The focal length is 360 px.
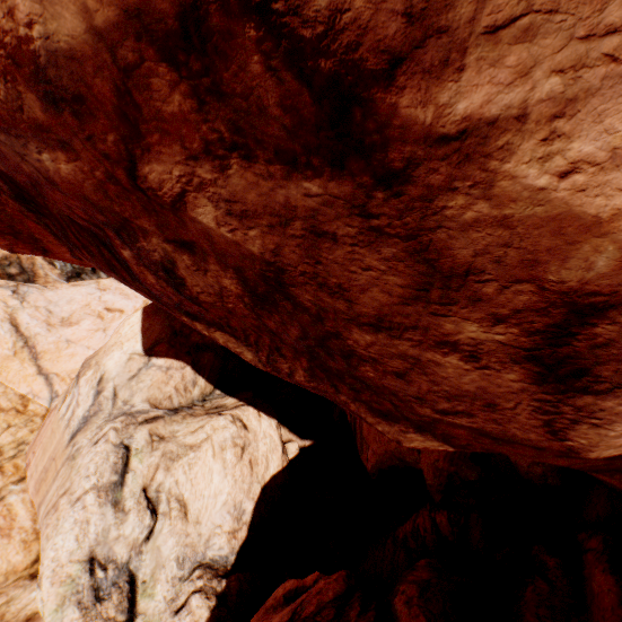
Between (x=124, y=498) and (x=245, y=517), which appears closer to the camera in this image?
(x=124, y=498)

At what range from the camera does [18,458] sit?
12148 mm

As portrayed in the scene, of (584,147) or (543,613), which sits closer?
(584,147)

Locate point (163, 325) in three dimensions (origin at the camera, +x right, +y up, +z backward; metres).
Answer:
(-4.71, -0.44, -11.46)

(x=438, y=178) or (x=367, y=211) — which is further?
(x=367, y=211)

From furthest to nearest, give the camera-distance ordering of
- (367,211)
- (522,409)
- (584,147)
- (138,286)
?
1. (138,286)
2. (522,409)
3. (367,211)
4. (584,147)

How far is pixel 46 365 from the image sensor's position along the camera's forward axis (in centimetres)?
1405

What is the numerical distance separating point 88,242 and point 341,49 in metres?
3.65

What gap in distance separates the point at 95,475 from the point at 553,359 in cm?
1035

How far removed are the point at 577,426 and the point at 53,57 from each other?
315cm

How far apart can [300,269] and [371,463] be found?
1100 cm

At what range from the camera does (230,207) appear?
183 cm

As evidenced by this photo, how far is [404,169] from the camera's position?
50.8 inches

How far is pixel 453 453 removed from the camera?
9.46 metres

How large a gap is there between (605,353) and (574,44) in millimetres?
1302

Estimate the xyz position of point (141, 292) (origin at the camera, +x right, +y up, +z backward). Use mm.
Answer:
(-2121, 237, -4478)

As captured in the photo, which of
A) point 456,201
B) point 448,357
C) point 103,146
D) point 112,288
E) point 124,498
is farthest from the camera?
point 112,288

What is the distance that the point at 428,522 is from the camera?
30.1 feet

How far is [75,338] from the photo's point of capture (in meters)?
14.6

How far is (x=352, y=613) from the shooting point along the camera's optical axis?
20.1 feet

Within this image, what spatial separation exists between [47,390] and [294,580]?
38.7ft

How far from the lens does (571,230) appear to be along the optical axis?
123 cm

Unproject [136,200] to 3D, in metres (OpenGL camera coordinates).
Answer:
(-1.05, 0.67, -2.11)
